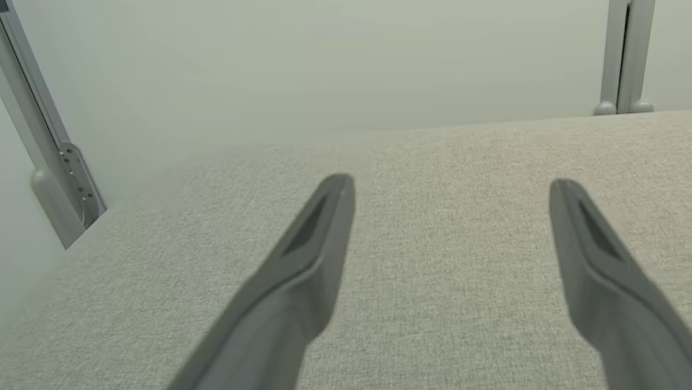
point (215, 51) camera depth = 85.3 cm.
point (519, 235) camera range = 31.6 cm.
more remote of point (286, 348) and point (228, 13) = Point (228, 13).
